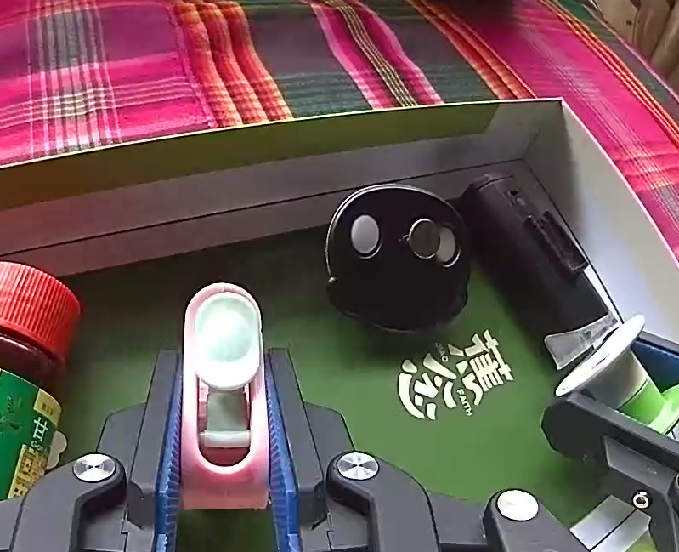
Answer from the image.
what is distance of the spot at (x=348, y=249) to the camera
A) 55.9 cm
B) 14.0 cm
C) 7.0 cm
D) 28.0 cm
B
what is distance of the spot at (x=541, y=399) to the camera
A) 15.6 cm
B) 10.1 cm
A
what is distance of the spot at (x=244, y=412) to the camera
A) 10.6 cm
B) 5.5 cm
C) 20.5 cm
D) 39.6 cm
A
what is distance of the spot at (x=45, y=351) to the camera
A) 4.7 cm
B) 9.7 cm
B
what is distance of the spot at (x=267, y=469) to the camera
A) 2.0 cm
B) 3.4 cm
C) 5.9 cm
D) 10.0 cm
D
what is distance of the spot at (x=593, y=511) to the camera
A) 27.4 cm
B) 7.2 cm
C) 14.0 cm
C
